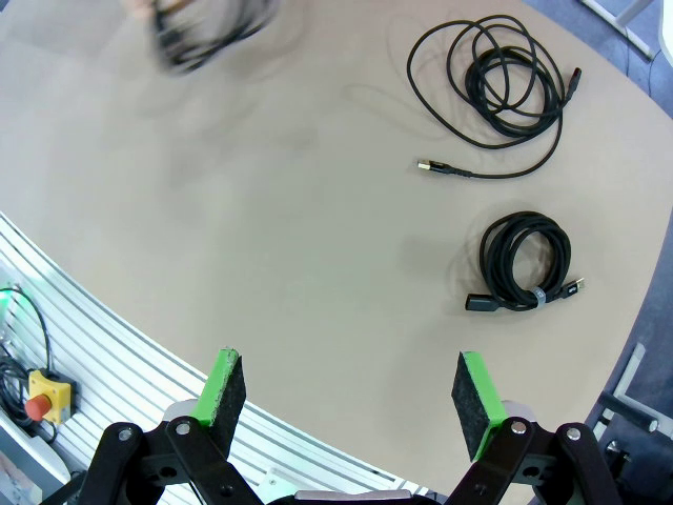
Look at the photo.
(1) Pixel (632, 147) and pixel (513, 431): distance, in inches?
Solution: Roughly 19.2 inches.
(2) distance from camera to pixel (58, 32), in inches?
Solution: Roughly 15.8 inches.
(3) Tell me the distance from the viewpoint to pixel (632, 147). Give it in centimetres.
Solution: Roughly 37.4 centimetres.
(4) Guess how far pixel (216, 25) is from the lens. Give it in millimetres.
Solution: Roughly 391 millimetres.
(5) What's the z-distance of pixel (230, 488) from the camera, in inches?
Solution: Roughly 2.7 inches.
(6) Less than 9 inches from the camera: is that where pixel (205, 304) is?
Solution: Nope.
